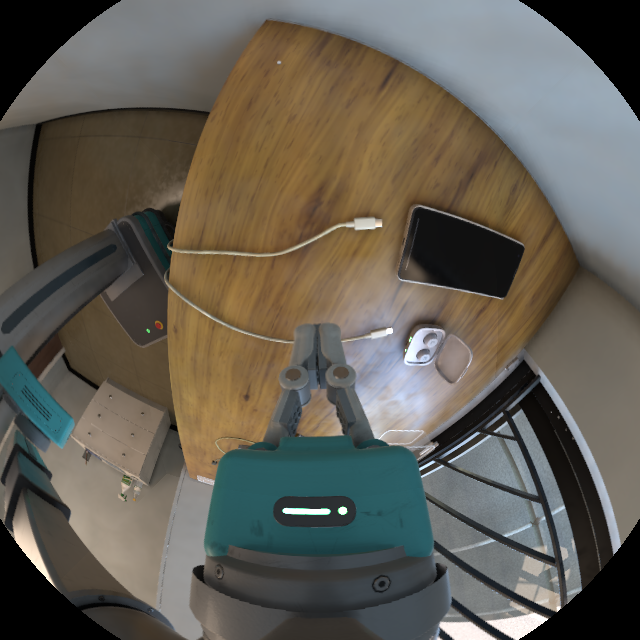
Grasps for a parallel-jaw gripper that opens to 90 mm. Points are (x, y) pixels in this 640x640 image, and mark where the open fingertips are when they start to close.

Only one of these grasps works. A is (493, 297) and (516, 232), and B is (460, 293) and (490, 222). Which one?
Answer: B

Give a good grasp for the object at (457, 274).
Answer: [[454, 292], [479, 217]]

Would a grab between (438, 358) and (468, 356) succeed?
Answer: Yes

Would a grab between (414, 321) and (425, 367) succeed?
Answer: Yes

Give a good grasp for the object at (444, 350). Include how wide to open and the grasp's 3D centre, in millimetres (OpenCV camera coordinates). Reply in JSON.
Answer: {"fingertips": [[399, 361], [460, 331]], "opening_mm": 90, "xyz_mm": [142, 34, 264]}

